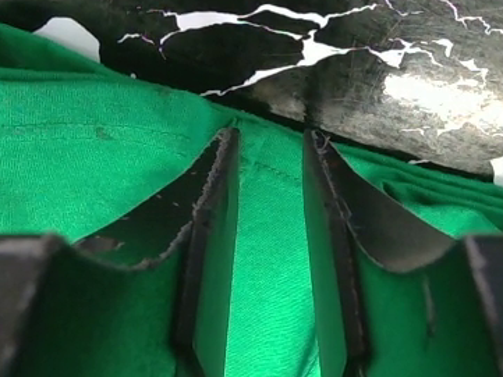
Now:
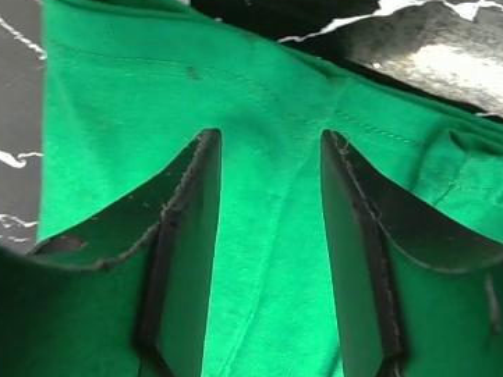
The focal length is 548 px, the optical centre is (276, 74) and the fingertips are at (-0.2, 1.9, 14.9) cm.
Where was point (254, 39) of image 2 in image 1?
[172, 94]
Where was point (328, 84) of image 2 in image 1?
[252, 136]
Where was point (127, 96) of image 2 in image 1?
[31, 164]
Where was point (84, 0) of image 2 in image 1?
out of view
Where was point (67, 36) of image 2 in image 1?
out of view
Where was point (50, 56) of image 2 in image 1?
out of view
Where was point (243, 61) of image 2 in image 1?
[159, 117]
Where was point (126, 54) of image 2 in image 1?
[25, 122]
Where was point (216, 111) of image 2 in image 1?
[133, 168]
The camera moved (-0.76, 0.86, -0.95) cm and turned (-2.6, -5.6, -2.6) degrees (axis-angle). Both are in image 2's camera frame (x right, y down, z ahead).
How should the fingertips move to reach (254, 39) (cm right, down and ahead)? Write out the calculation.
Match in image 1: (172, 94)
Lens distortion: small
With the camera's turn undone = (172, 94) rotated by (2.6, 5.6, 2.6) degrees = (226, 66)
Disparity in x = 226 - 254 = -28 px
Pixels from centre = 226 - 276 = -50 px
Depth = (focal length * move right - pixels from centre * move ahead) / disparity = (548 * (-0.76) - (-50) * (-0.95)) / (-28) = (-416.48 - 47.5) / (-28) = -463.98 / (-28) = 16.6 cm
Right of the camera = (x - centre x) * depth / focal length = (254 - 276) * 16.6 / 548 = -0.7 cm
Down from the camera = (y - centre y) * depth / focal length = (39 - 74) * 16.6 / 548 = -1.1 cm
Offset = (right, down, depth) - fingertips = (-0.7, -1.1, 16.6) - (-0.2, 1.9, 14.9) = (-0.5, -3.0, 1.7) cm
If I closed now, would that point be between the fingertips? no
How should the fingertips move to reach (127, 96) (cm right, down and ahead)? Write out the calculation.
Match in image 1: (31, 164)
Lens distortion: small
With the camera's turn undone = (31, 164) rotated by (2.6, 5.6, 2.6) degrees = (91, 126)
Disparity in x = 91 - 127 = -36 px
Pixels from centre = 91 - 276 = -185 px
Depth = (focal length * move right - pixels from centre * move ahead) / disparity = (548 * (-0.76) - (-185) * (-0.95)) / (-36) = (-416.48 - 175.75) / (-36) = -592.23 / (-36) = 16.5 cm
Right of the camera = (x - centre x) * depth / focal length = (127 - 276) * 16.5 / 548 = -4.5 cm
Down from the camera = (y - centre y) * depth / focal length = (96 - 74) * 16.5 / 548 = 0.7 cm
Offset = (right, down, depth) - fingertips = (-4.5, 0.7, 16.5) - (-0.2, 1.9, 14.9) = (-4.3, -1.2, 1.6) cm
If I closed now, would that point be between the fingertips? no
